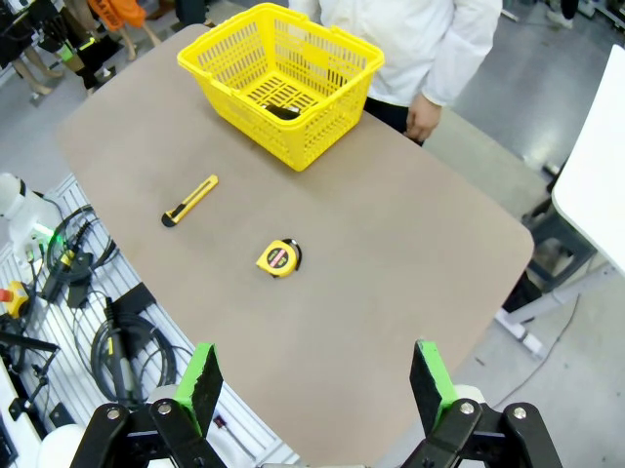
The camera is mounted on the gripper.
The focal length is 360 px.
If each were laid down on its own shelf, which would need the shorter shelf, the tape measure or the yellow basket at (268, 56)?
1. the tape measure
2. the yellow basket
1. the tape measure
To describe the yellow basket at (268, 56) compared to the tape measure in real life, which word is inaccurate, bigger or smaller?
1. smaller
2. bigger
1. smaller
